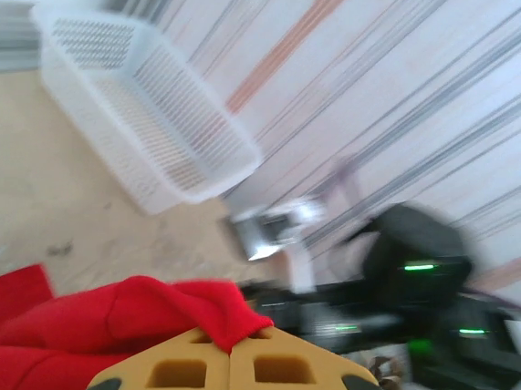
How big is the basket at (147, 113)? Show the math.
Actual size ≈ 35.0 cm
Edges: (62, 10), (214, 196)
Size in the image = √((214 - 62)² + (196 - 10)²) = 240 px
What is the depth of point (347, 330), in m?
0.262
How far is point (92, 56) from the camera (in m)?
0.604
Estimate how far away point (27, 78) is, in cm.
53.3
